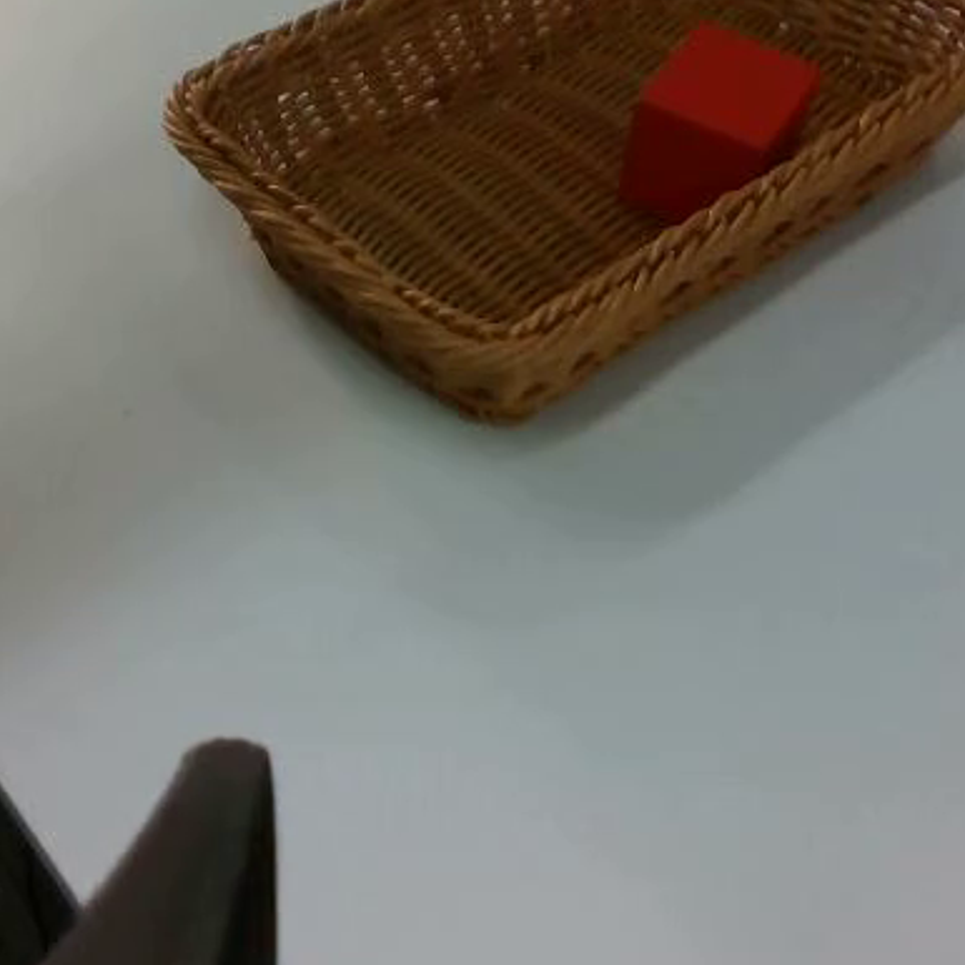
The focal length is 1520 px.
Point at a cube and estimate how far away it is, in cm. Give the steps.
Pixel: (720, 114)
Opposite edges: (641, 102), (782, 160)
Span in the image = √((782 - 641)² + (160 - 102)²) = 152 px
Real span ≈ 5.2 cm
Depth = focal length · real span / span in the image = 1520 · 5.2 / 152 = 52.0 cm
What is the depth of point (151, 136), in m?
0.632
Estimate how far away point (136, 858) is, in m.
0.093
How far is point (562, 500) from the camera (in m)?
0.492
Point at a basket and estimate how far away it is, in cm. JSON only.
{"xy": [414, 141], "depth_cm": 60.5}
